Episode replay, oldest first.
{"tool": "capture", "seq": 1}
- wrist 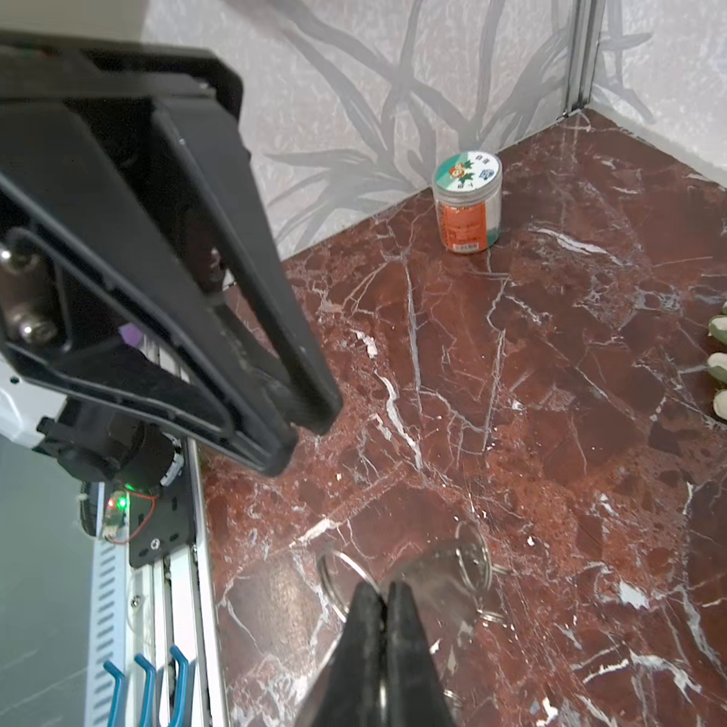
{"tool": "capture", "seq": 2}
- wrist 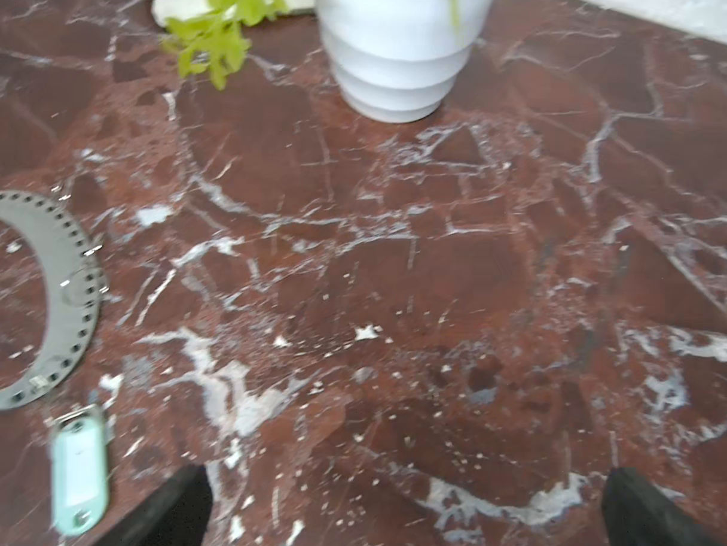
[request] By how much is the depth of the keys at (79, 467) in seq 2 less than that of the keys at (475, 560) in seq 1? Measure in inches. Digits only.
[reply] 6.3
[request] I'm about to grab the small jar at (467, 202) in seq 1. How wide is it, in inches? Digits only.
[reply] 3.2
